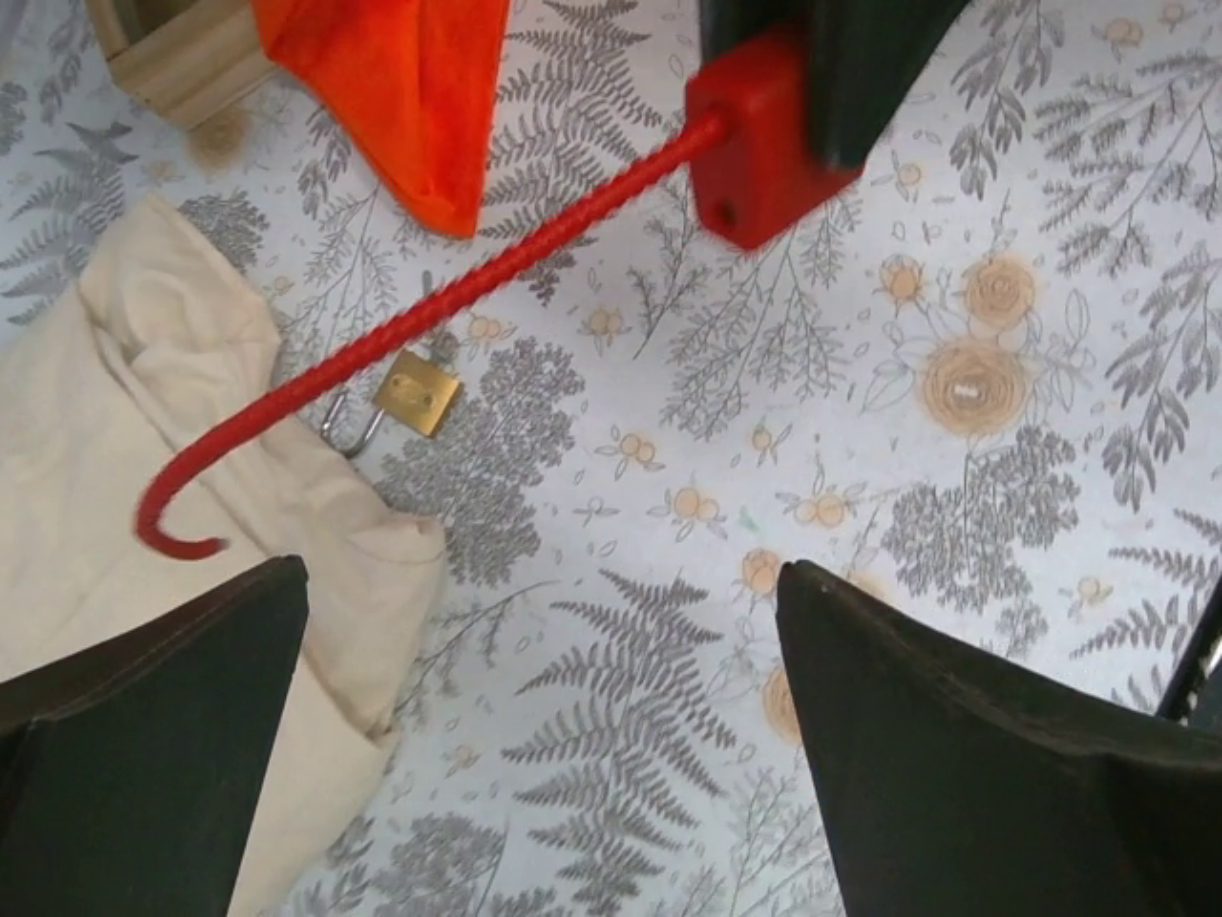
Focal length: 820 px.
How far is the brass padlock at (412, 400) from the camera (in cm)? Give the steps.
Physical size ≈ 3.2 cm
Opposite edges: (400, 422), (434, 364)
Size in pixels = √((434 - 400)² + (422 - 364)²) = 67 px
Distance = focal length × physical size / size in pixels = 820 × 3.2 / 67 = 39.2 cm
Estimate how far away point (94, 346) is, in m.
0.39
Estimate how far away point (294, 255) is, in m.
0.44
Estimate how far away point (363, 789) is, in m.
0.36
